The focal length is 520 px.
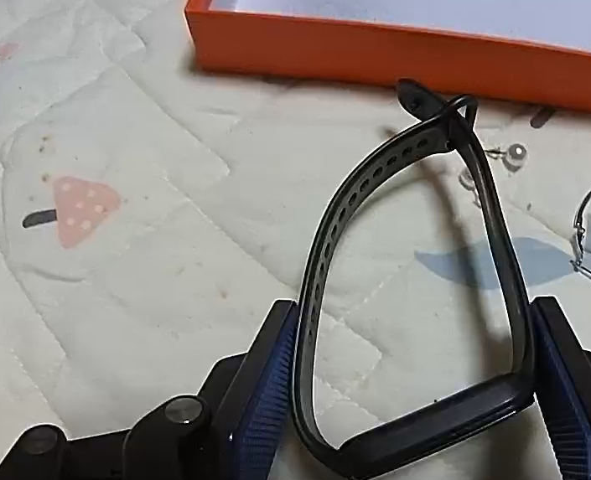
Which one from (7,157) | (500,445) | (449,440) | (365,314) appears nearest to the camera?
(449,440)

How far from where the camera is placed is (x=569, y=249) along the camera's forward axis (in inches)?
5.67

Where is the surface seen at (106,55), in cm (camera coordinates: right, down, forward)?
(-8.4, -7.4, 20.0)

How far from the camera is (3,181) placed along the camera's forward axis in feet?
0.582

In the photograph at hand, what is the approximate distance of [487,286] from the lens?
5.57 inches

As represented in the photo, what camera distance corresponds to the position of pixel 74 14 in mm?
217

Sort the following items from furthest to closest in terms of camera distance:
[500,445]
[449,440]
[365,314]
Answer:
[365,314]
[500,445]
[449,440]

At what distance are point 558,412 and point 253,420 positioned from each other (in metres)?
0.056

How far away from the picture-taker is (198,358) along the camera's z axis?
142 mm

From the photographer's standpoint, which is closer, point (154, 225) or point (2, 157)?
point (154, 225)

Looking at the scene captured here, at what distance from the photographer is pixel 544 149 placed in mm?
161

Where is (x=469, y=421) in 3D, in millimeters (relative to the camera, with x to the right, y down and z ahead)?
(33, 38, 97)

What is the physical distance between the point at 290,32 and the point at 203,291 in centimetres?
8.7

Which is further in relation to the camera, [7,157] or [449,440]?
[7,157]

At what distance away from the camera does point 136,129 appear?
180 mm

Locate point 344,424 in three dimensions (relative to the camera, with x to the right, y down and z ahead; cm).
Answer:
(1.1, 4.9, 13.0)

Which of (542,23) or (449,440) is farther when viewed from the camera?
(542,23)

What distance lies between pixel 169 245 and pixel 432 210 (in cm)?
8.2

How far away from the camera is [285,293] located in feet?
0.486

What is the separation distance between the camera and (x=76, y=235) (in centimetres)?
16.4

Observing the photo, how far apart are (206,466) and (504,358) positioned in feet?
0.298

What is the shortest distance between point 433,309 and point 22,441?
11.0cm

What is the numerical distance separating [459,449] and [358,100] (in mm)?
119
